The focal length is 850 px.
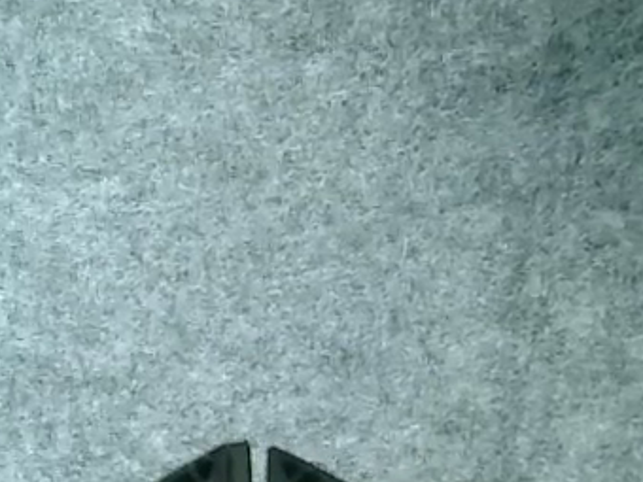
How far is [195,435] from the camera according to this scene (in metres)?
0.250

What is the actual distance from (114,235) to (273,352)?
0.056 m

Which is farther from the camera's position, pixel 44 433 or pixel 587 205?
pixel 44 433

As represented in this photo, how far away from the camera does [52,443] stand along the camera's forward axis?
259 mm

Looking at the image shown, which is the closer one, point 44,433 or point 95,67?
point 95,67

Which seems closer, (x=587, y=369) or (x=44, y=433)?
(x=587, y=369)

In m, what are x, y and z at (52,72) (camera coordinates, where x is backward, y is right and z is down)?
(-0.239, -0.074, -0.046)

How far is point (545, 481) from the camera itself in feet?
0.758

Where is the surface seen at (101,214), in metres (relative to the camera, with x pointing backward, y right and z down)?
(-0.243, -0.063, -0.007)

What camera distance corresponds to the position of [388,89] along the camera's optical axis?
0.222m

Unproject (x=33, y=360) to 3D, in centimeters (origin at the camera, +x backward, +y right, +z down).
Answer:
(-25.5, -8.8, 3.6)

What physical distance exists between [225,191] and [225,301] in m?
0.031

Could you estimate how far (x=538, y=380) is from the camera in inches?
8.95

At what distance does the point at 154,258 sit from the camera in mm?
242

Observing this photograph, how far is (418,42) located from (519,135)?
0.112 ft

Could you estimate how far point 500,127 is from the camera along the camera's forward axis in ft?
0.718

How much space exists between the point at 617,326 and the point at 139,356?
0.437 ft

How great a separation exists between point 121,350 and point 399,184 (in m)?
0.095

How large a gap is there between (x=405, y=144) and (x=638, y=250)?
0.064 m

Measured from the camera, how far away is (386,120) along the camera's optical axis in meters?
0.224

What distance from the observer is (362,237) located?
23.0 cm
